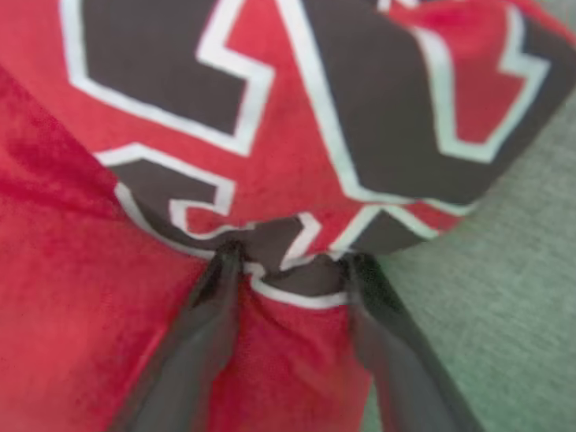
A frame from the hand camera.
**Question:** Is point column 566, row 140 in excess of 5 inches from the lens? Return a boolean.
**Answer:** False

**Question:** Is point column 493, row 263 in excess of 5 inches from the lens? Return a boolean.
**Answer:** False

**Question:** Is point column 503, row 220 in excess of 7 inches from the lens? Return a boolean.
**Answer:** False

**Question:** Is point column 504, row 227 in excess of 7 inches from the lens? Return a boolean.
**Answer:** False

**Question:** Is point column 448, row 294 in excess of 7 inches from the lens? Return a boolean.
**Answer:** False

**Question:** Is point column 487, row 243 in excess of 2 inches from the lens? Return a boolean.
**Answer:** True

